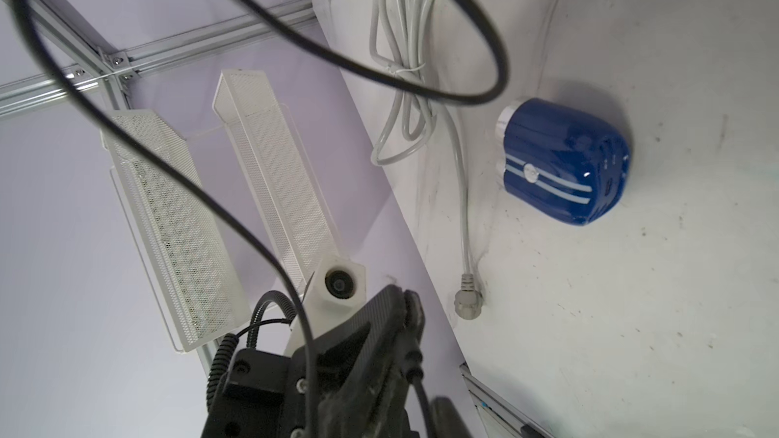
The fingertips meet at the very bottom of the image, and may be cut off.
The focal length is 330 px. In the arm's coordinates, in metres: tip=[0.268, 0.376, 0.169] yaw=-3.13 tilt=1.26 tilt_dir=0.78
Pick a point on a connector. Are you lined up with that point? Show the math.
Connector: pixel (469, 300)
Going straight down, the gripper lands at: (772, 208)
Offset right in the image ≈ -0.035 m
Offset up in the image ≈ -0.278 m
Image right, in the arm's axes = (cos(yaw), sin(yaw)) = (cos(-3.13), sin(-3.13)) = (-1.000, -0.012)
Image up, in the arm's axes = (-sin(yaw), cos(yaw)) = (0.012, -1.000)
Move = offset right · image right + offset up · image up = -0.035 · (-1.000, -0.012) + (-0.278) · (0.012, -1.000) = (0.032, 0.278) m
Goal = tip + move = (0.268, 0.376) + (0.032, 0.278) = (0.300, 0.654) m
Distance to move = √(0.032² + 0.278²) = 0.280 m
Lined up (within 0.02 m)? 0.280 ≥ 0.02, so no
